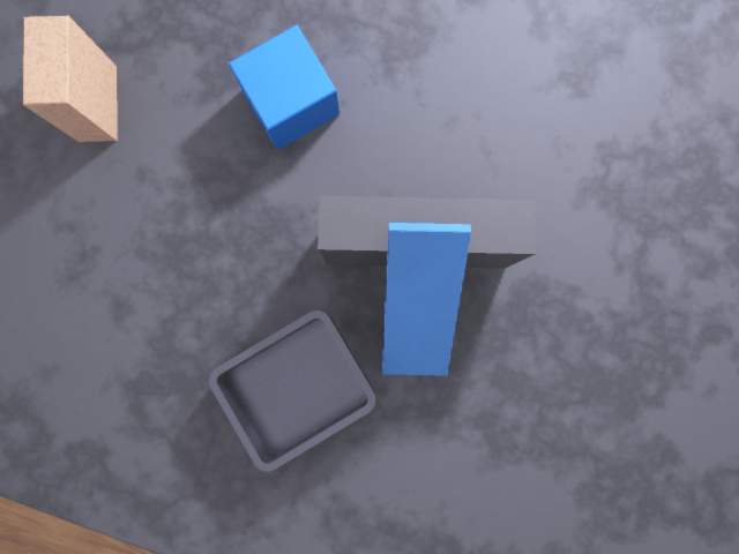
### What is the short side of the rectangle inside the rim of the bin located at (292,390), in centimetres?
6.6 centimeters

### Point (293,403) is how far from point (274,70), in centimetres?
22.3 centimeters

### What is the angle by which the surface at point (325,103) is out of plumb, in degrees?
1 deg

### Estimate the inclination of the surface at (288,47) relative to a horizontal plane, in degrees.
0 deg

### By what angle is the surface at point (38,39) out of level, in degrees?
0 deg

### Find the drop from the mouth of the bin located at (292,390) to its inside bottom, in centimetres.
3.0 centimeters

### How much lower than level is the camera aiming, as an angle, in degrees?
85 deg

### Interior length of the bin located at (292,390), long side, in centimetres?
7.9 centimeters

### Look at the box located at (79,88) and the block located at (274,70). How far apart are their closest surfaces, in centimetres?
9.0 centimeters

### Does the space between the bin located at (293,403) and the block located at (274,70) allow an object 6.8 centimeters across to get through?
Yes

